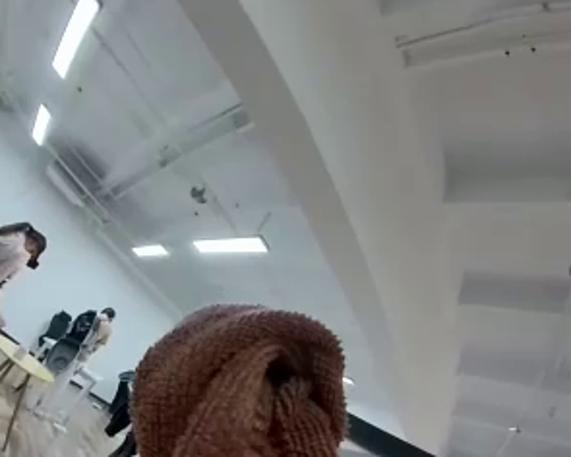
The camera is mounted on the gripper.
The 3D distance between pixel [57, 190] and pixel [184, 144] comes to 12.9 feet.
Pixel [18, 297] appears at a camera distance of 14.7 feet.
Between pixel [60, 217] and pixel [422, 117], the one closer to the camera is pixel [422, 117].
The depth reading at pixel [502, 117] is 6.4 feet.
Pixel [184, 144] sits 12.4 feet from the camera.
